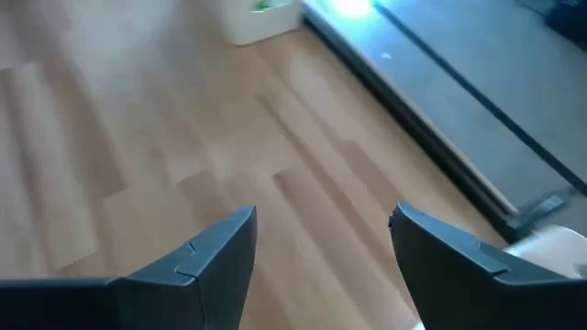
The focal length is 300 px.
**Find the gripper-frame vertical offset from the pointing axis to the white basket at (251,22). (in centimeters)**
9.7 cm up

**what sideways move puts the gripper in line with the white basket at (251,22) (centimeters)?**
7.6 cm left

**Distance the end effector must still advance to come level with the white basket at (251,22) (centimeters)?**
~34.6 cm

